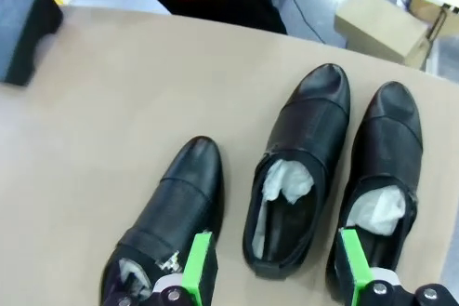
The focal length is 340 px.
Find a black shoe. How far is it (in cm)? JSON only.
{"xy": [305, 142], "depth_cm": 34.1}
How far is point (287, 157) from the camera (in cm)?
33.1
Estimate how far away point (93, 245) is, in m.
0.412
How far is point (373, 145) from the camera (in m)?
0.356
